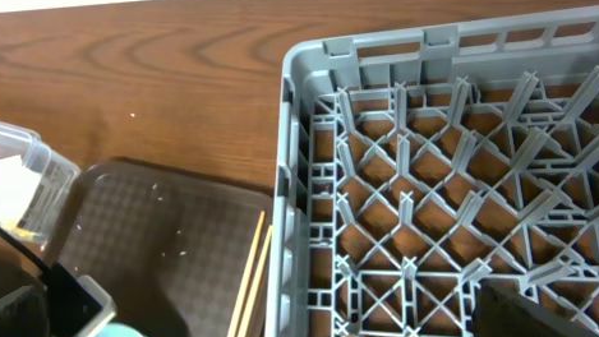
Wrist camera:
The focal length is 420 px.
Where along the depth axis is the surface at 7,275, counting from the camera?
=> 10.4 inches.
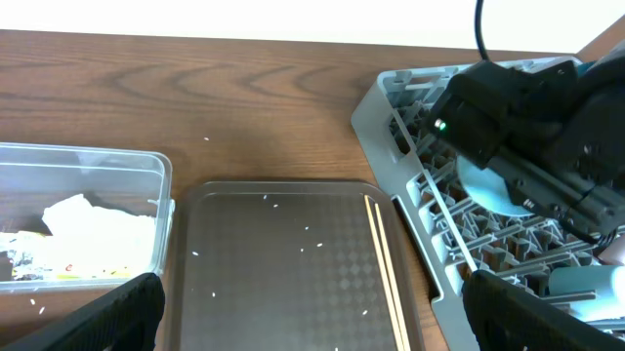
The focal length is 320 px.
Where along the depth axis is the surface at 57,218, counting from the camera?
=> 12.7 inches.
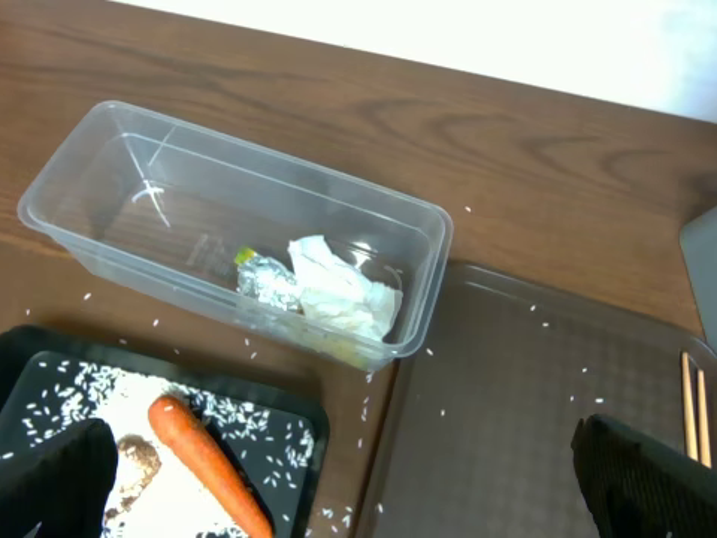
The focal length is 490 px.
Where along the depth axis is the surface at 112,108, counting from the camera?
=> 16.0 inches.
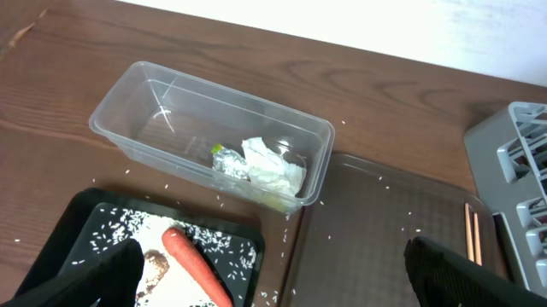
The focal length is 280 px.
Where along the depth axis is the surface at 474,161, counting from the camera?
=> 19.6 inches.
